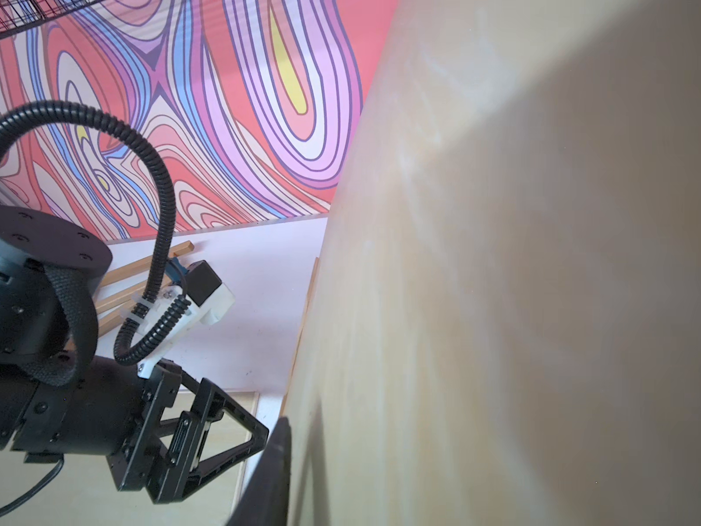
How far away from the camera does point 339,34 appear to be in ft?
1.395

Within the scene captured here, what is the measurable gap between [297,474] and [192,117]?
593mm

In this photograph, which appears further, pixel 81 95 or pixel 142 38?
pixel 81 95

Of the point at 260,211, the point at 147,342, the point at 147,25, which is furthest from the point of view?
the point at 260,211

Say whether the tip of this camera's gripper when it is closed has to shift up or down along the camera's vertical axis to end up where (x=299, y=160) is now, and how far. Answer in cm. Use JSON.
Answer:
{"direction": "up", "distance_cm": 23.3}

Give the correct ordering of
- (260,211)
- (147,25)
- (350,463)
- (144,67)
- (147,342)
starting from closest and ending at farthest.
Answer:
1. (350,463)
2. (147,342)
3. (147,25)
4. (144,67)
5. (260,211)

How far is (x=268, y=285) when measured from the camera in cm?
49.2

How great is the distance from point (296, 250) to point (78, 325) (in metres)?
0.397

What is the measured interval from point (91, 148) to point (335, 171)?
1.637 ft

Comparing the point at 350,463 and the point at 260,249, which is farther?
the point at 260,249

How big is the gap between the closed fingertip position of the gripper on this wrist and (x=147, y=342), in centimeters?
15.0

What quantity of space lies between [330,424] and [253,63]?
0.518m

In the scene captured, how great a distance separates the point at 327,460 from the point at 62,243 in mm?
183

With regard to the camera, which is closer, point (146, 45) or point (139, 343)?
point (139, 343)

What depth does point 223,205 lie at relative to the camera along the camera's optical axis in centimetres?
63.1

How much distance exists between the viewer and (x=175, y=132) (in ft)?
1.713

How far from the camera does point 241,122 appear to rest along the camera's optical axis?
51.1 cm

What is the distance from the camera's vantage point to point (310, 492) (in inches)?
2.86

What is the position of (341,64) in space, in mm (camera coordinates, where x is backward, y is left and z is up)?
(-451, 17, 283)

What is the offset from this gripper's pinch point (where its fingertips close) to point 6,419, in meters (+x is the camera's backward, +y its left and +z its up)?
(-0.049, 0.182, -0.031)

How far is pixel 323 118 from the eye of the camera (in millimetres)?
505

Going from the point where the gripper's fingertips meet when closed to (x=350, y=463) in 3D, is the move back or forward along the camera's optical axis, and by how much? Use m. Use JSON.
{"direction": "back", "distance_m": 0.022}

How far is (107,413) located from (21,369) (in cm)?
5.4

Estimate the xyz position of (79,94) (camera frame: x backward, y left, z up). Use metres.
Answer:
(-0.478, 0.488, 0.282)

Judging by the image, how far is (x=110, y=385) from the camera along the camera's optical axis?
182 millimetres

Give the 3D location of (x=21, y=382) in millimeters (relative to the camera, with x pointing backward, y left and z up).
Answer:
(-149, 188, -64)

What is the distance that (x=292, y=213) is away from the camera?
63.7cm
